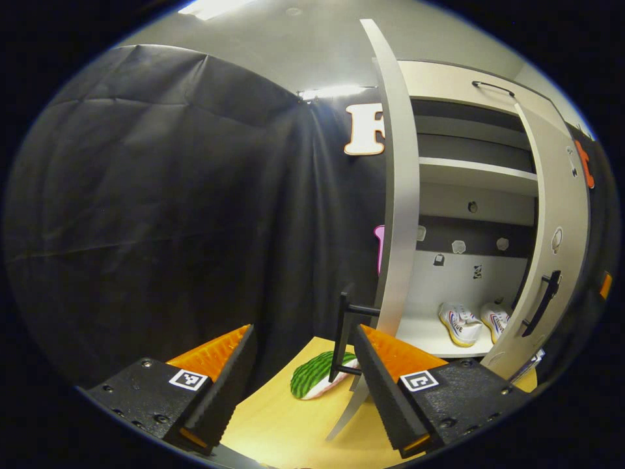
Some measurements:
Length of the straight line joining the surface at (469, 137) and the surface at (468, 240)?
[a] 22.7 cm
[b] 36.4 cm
b
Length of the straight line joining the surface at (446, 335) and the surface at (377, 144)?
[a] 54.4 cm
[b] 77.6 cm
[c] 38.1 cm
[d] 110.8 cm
b
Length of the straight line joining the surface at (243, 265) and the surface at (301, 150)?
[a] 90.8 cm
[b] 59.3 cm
b
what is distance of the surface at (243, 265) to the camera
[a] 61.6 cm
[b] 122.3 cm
a
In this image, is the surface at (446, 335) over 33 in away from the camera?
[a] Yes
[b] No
b
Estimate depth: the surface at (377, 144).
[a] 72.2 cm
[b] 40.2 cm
a
